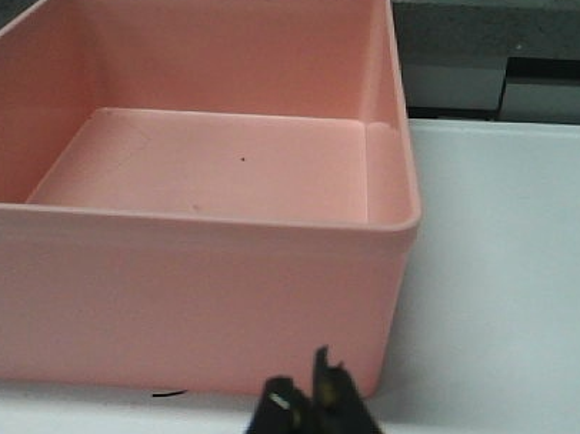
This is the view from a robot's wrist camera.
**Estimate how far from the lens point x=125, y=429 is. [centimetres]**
30.5 cm

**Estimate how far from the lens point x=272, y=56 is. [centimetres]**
54.2 cm

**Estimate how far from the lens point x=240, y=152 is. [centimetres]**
51.8 cm

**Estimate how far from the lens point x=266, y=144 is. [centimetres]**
53.0 cm

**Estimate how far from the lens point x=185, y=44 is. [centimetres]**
54.3 cm

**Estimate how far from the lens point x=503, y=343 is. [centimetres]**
35.4 cm

